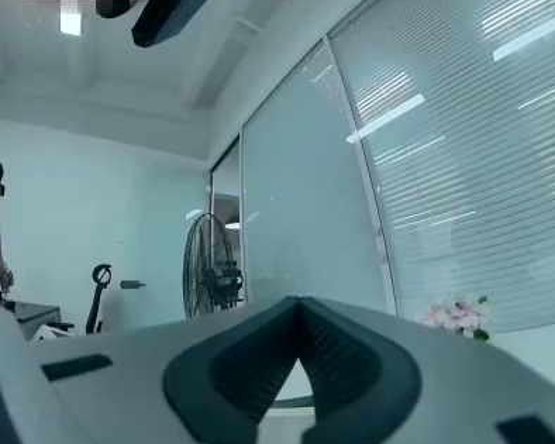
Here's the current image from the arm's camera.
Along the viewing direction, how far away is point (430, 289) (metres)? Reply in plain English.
From where the picture was taken, point (430, 289) is about 0.567 metres away.

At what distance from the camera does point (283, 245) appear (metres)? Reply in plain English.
Measured from the camera, point (283, 245) is 1.203 metres away.

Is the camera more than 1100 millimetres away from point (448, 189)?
nope

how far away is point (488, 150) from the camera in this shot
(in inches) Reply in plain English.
Point (488, 150) is at a depth of 16.6 inches.

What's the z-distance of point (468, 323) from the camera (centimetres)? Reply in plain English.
The distance from the camera to point (468, 323) is 26.9 centimetres.

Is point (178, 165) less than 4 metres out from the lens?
yep

